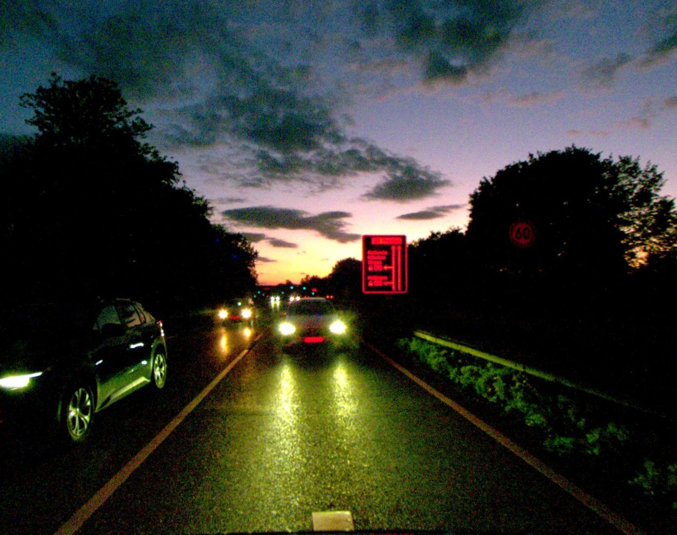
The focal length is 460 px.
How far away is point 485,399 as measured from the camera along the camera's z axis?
21.1 feet

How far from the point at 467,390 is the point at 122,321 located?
5331mm

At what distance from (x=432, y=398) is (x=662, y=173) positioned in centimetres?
3120

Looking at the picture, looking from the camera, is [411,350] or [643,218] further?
[643,218]

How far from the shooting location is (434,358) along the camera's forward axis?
9349 millimetres

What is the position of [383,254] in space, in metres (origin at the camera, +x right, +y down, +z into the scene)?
(2.43, -0.72, 26.68)

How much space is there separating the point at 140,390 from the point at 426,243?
58.1 metres

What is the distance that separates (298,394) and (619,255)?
28.9 metres

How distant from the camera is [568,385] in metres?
5.34

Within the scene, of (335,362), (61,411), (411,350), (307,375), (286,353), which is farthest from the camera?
(286,353)

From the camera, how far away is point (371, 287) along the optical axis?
86.9 feet

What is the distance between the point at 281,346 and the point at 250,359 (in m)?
2.66

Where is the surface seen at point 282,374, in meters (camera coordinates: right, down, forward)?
(-1.20, 2.25, 9.59)

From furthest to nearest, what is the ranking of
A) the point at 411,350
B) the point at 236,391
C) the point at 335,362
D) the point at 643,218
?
1. the point at 643,218
2. the point at 335,362
3. the point at 411,350
4. the point at 236,391

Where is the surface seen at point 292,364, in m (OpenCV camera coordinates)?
(-1.14, 2.31, 10.92)

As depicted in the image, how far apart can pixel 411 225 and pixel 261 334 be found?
11301mm

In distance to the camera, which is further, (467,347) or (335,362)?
(335,362)

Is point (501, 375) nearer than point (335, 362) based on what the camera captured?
Yes

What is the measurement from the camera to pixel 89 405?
5.00m

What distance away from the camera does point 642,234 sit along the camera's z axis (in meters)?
29.1

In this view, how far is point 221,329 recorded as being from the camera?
22.6 metres

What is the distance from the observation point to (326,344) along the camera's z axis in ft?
40.8

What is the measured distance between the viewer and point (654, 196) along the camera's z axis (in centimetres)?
3054
